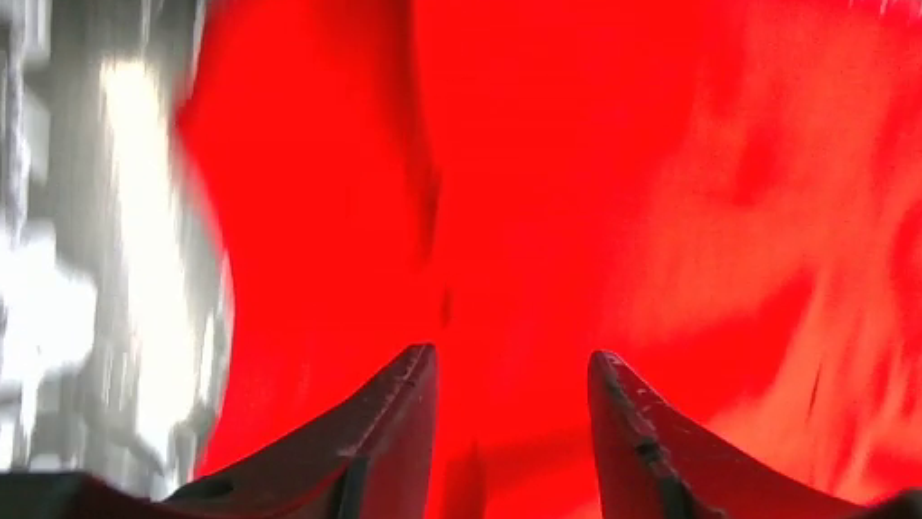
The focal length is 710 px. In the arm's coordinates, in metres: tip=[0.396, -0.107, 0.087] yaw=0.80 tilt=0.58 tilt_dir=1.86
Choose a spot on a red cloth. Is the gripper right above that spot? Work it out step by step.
Red cloth: pixel (512, 136)
Spot straight below the gripper: (444, 265)
Gap right in the picture ≈ 0.020 m
Gap up in the picture ≈ 0.038 m
Picture right, in the arm's axes = (cos(yaw), sin(yaw)) = (cos(0.80), sin(0.80)) = (0.697, 0.717)
Picture up, in the arm's axes = (-sin(yaw), cos(yaw)) = (-0.717, 0.697)
Move = gap right × picture right + gap up × picture up = 0.020 × (0.697, 0.717) + 0.038 × (-0.717, 0.697) = (-0.013, 0.041) m
New position = tip + move = (0.396, -0.107) + (-0.013, 0.041) = (0.383, -0.066) m
Length of the move = √((-0.013)² + 0.041²) = 0.043 m
Lined up (within 0.02 m)? 0.043 ≥ 0.02, so no
